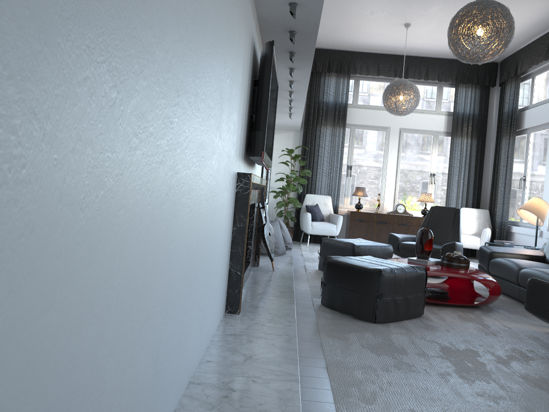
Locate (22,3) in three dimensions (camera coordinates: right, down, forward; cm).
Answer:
(-26, -19, 48)

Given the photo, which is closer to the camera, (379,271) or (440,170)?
(379,271)

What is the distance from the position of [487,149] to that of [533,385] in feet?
21.2

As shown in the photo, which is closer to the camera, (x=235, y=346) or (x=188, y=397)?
(x=188, y=397)

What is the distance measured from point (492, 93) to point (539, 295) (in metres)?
6.15

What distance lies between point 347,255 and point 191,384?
3.32 m

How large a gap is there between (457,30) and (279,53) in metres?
1.45

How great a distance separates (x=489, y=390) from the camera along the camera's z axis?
7.17ft

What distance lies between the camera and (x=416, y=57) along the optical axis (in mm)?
7974

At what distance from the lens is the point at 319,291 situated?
13.5 ft

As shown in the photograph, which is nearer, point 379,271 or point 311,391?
point 311,391

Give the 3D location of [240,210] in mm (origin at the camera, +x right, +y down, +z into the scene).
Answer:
(-184, 125, 2570)

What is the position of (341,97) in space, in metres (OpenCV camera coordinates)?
(1.14, -1.52, 8.08)

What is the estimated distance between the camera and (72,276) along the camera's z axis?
654 mm

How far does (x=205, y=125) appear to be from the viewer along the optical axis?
1.53 meters

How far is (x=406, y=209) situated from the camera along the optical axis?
25.3 feet

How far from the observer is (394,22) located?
6.61 metres

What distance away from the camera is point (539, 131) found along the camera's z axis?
6759 millimetres

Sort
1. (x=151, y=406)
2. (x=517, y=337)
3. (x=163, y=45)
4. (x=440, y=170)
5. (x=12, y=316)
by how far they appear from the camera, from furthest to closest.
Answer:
(x=440, y=170) → (x=517, y=337) → (x=151, y=406) → (x=163, y=45) → (x=12, y=316)

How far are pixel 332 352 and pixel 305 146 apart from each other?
578cm

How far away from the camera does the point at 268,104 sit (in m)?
2.83

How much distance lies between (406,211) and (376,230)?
23.4 inches

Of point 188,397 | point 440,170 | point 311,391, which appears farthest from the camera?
point 440,170
